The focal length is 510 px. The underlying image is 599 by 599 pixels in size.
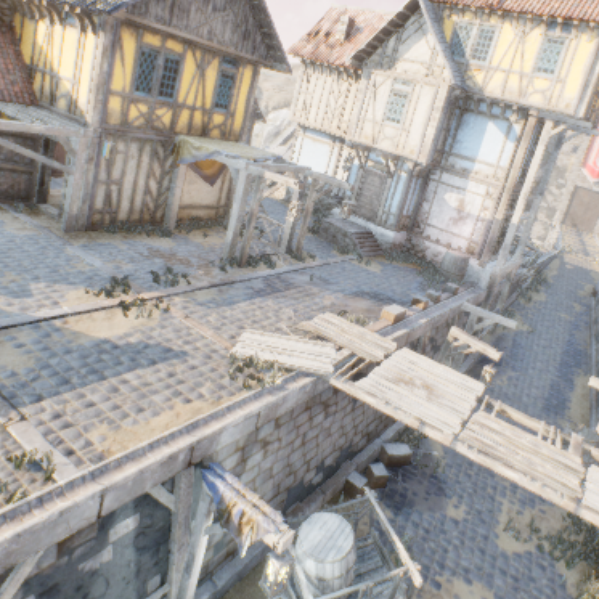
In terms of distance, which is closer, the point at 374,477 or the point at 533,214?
the point at 374,477

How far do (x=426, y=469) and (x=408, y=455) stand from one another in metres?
0.70

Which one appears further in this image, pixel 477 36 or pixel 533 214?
pixel 533 214

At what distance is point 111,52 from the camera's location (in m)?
13.2

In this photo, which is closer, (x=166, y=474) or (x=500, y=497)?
(x=166, y=474)

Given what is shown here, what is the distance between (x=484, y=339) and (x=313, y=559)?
15.5 m

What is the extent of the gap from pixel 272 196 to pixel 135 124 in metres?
12.0

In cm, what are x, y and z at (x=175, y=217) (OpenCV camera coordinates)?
(-395, -275, 1686)

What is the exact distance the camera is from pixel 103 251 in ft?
45.9

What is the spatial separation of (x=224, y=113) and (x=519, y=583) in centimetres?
1525

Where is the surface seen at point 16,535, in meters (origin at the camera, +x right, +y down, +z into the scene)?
(-2.92, 2.40, 6.03)

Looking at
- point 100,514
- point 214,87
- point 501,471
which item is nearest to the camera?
point 100,514

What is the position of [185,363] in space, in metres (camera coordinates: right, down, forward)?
(-2.05, 1.10, 9.89)

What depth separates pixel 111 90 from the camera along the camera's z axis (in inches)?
537

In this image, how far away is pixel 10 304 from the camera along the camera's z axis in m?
10.4

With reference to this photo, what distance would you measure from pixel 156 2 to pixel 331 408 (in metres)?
11.4

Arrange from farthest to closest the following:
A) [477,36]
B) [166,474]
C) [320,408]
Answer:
1. [477,36]
2. [320,408]
3. [166,474]

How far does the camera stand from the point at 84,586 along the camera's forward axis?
7.35m

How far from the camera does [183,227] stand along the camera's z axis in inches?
682

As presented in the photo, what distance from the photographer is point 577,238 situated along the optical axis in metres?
40.7

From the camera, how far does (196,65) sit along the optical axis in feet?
50.1

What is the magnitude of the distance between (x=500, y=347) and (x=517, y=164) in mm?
7864

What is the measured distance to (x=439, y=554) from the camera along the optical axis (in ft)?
38.0
